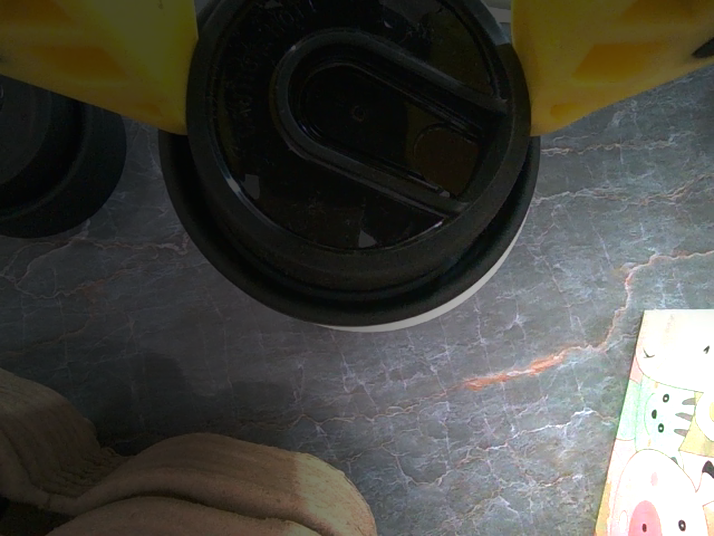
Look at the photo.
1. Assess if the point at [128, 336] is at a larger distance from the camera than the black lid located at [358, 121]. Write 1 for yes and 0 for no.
1
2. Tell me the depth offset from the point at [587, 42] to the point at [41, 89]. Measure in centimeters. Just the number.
10.7
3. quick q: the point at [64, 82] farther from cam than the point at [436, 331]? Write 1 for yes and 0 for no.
0
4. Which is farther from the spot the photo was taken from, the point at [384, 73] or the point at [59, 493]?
point at [59, 493]
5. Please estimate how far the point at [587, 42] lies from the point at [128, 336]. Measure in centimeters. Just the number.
21.2
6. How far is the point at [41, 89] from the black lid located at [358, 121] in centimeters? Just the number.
15.1
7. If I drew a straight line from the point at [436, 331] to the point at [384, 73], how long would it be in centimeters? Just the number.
14.9
